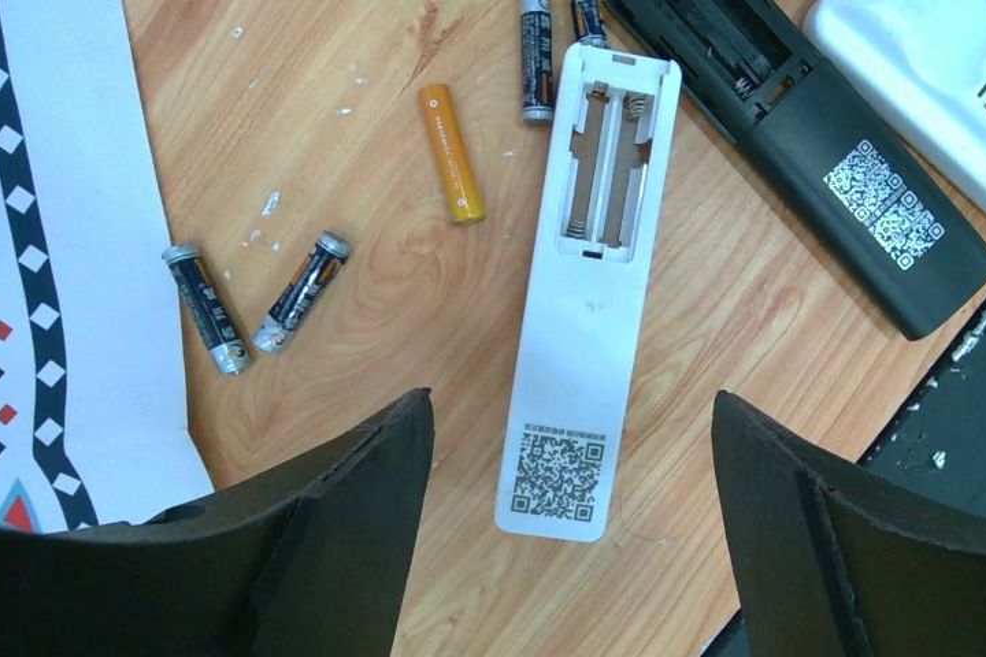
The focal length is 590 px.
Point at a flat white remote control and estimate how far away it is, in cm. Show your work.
Position in the image: (590, 315)
Endpoints: (543, 537), (622, 51)
Apparent span = sqrt((622 - 543)**2 + (537 - 51)**2) = 492 px
Physical span ~ 14.8 cm
Depth = focal length * physical span / apparent span = 590 * 14.8 / 492 = 17.7 cm
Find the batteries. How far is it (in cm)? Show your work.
Position in the image: (449, 152)
Endpoints: (432, 84), (470, 221)
Apparent span = sqrt((470 - 432)**2 + (221 - 84)**2) = 142 px
Physical span ~ 4.3 cm
Depth = focal length * physical span / apparent span = 590 * 4.3 / 142 = 17.9 cm
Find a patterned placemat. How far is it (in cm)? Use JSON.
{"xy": [70, 247], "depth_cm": 18.4}
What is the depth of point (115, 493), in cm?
18.7
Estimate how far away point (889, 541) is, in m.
0.07
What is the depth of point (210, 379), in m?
0.19
